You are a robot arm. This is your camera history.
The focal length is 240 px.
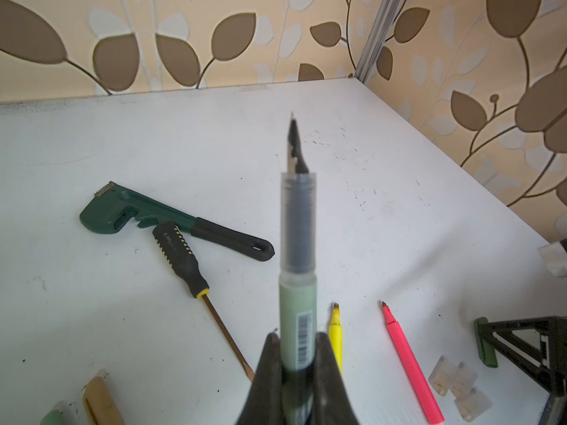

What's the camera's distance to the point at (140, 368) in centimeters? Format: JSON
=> {"answer_cm": 22.4}
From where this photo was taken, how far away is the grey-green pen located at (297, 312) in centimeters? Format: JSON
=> {"answer_cm": 7.0}
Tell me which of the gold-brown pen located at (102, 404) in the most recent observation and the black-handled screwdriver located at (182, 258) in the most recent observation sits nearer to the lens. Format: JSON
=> {"answer": "gold-brown pen"}
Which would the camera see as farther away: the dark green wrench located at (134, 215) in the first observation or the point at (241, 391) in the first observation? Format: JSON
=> {"answer": "dark green wrench located at (134, 215) in the first observation"}
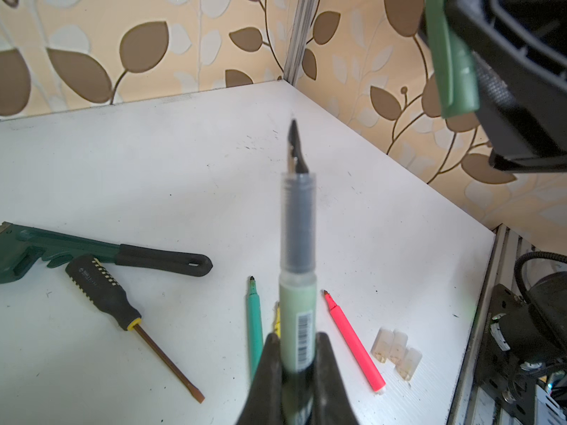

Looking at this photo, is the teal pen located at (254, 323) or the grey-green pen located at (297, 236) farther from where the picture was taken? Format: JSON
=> {"answer": "teal pen"}
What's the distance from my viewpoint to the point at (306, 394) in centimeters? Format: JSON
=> {"answer_cm": 7.7}
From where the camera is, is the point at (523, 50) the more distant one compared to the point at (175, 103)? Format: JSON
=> {"answer": false}
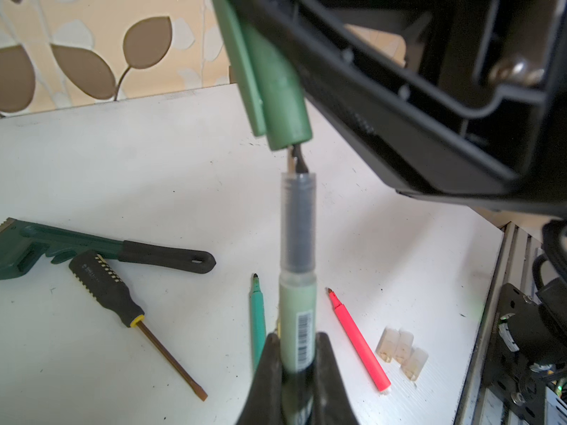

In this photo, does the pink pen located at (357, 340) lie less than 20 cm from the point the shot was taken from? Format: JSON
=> {"answer": false}
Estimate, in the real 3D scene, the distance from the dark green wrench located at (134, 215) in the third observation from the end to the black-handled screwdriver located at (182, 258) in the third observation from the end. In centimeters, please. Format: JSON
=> {"answer_cm": 8.7}
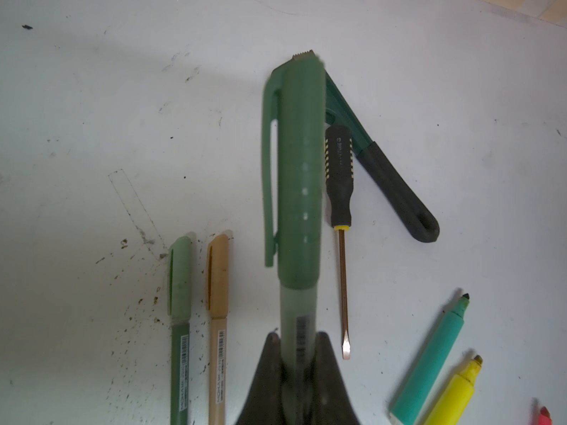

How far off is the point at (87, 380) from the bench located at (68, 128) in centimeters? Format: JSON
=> {"answer_cm": 18.8}
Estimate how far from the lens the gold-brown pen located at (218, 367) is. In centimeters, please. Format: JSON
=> {"answer_cm": 16.9}
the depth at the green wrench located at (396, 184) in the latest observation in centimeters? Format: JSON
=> {"answer_cm": 22.0}
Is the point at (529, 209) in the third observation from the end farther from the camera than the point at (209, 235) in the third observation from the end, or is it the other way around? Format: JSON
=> {"answer": "point at (529, 209) in the third observation from the end"}
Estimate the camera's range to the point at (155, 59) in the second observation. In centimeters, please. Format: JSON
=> {"answer_cm": 51.1}
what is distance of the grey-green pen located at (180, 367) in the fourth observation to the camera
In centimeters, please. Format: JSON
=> {"answer_cm": 16.5}
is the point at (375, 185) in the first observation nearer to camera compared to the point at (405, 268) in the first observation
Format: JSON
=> {"answer": false}
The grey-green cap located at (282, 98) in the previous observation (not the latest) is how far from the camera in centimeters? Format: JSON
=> {"answer_cm": 5.9}
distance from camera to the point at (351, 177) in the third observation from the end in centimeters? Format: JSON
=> {"answer_cm": 51.1}
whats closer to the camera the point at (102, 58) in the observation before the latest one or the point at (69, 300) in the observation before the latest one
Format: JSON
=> {"answer": "point at (69, 300) in the observation before the latest one"}
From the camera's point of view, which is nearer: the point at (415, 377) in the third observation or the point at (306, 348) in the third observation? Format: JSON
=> {"answer": "point at (306, 348) in the third observation"}
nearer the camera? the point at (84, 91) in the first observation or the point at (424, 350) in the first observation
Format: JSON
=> {"answer": "point at (424, 350) in the first observation"}
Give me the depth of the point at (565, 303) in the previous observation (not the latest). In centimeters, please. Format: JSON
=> {"answer_cm": 24.6}
